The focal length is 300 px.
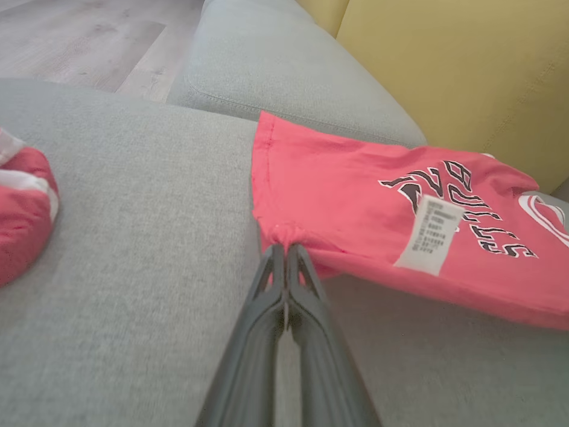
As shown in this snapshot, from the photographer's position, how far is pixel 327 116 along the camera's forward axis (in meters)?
0.58

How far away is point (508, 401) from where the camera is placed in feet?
0.59

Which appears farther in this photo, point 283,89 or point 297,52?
point 297,52

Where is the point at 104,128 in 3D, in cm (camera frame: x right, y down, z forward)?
(-17.1, -8.1, 28.0)

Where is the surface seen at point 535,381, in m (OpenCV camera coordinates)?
(0.180, 0.120, 0.197)

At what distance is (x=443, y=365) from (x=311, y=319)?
16.6 centimetres

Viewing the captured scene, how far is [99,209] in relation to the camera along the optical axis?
201 mm

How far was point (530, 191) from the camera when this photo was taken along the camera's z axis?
41.9 centimetres

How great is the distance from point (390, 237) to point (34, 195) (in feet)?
0.77

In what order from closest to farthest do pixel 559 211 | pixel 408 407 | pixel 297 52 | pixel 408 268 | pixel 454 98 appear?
pixel 408 268
pixel 408 407
pixel 559 211
pixel 454 98
pixel 297 52

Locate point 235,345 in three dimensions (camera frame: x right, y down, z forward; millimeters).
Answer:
(-11, 30, 65)

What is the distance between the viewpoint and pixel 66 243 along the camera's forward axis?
0.576 feet

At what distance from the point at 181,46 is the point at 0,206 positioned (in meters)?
1.96

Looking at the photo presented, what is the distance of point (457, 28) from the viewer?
0.71 meters

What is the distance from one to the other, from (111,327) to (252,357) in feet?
0.40

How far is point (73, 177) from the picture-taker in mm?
217

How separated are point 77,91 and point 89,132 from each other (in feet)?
0.34

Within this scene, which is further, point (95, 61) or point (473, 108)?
point (95, 61)

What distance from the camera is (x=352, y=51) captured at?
123.9 centimetres

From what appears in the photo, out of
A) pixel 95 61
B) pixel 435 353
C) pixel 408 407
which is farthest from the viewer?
pixel 95 61

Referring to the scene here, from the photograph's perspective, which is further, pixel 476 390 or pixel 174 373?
pixel 476 390

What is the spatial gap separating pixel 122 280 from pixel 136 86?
50.48 inches

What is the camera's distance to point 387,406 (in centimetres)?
15.9
